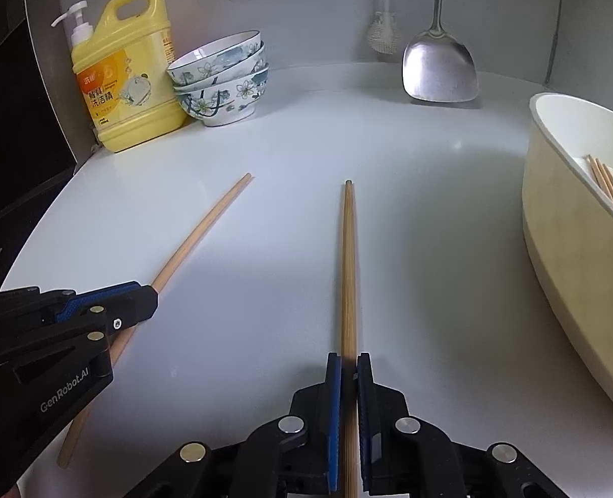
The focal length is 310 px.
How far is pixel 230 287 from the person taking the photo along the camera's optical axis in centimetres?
16.7

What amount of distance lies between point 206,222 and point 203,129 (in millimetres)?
207

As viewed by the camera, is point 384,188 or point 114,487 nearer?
point 114,487

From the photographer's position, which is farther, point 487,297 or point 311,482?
point 487,297

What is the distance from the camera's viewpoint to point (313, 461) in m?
0.062

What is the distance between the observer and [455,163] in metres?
0.232

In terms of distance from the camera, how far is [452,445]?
5.7cm

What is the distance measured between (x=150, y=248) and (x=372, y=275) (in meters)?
0.154

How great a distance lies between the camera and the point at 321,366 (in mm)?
128

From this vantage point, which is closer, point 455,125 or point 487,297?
point 487,297

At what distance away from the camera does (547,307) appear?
0.128m

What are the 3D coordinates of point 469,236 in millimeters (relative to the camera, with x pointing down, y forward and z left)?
(-10, 171, -98)

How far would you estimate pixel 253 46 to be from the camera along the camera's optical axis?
0.288 metres

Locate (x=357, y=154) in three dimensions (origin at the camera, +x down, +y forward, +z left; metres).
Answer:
(-0.080, 0.252, -0.041)

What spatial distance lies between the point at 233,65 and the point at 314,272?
0.257 m

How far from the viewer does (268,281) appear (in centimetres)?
16.7

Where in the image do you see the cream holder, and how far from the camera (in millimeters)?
(567, 252), 96 millimeters

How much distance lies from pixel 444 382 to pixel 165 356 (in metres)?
0.135
